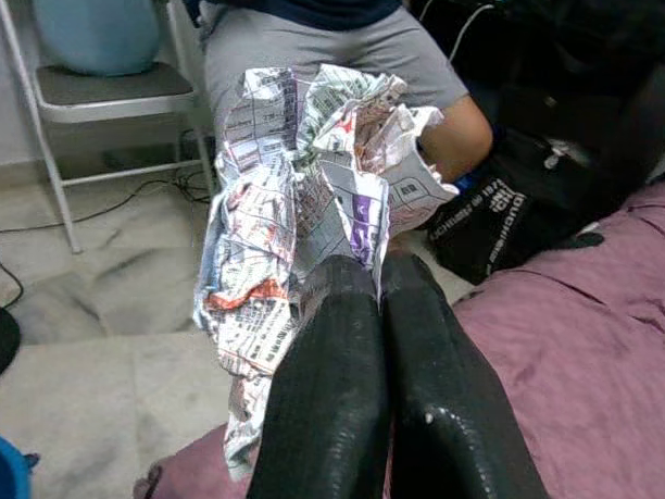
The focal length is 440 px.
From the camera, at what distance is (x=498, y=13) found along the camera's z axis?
0.977 metres

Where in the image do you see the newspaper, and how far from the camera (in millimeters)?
(310, 171), 126 millimeters

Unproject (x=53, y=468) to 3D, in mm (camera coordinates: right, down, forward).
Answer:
(-493, 386, 786)

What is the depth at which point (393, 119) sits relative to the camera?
12.6 centimetres

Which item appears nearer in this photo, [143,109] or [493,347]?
[493,347]

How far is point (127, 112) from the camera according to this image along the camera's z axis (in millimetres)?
1021

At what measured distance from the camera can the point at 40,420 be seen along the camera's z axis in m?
0.835

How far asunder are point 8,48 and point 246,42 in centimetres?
82.5

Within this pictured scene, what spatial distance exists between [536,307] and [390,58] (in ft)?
1.758

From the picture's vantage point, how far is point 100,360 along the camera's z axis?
929 millimetres

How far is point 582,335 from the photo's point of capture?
541mm

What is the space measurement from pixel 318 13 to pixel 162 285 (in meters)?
0.720

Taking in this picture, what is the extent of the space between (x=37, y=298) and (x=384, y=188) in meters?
1.156

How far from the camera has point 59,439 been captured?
2.681ft

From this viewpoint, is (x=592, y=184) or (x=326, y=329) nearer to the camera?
(x=326, y=329)

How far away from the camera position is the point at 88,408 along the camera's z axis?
859 mm

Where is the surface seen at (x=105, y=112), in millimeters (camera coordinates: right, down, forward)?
(-517, -312, 998)

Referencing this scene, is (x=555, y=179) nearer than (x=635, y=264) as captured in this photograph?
No
